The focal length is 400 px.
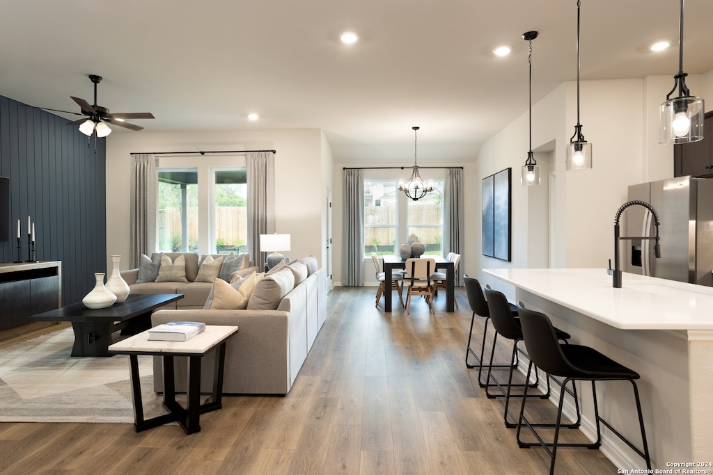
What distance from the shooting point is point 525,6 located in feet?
9.46

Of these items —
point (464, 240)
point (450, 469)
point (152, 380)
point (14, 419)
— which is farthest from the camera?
point (464, 240)

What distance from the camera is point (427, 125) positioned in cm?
627

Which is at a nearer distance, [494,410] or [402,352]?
[494,410]

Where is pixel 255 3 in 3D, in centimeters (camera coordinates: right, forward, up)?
(-71, 285, 165)

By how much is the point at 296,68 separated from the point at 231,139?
3016mm

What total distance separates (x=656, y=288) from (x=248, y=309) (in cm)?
267

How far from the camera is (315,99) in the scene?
5.02 metres

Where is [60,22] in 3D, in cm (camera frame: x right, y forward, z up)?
(-228, 312, 166)

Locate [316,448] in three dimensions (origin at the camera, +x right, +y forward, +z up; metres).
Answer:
(-0.22, 2.22, -1.16)

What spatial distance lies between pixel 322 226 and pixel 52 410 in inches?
173

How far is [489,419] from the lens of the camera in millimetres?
2559

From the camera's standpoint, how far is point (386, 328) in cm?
492

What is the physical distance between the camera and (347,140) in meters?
7.25

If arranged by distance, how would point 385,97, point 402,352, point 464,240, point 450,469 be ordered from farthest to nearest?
point 464,240, point 385,97, point 402,352, point 450,469

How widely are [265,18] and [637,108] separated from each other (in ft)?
12.8

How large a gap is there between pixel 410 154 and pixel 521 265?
3.44 m

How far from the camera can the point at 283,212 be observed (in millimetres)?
6605

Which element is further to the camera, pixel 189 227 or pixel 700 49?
pixel 189 227

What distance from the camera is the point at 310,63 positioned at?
3912 mm

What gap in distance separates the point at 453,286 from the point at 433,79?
2882 millimetres

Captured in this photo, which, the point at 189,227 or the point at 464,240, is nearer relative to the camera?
the point at 189,227

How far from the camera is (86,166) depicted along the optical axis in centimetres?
634
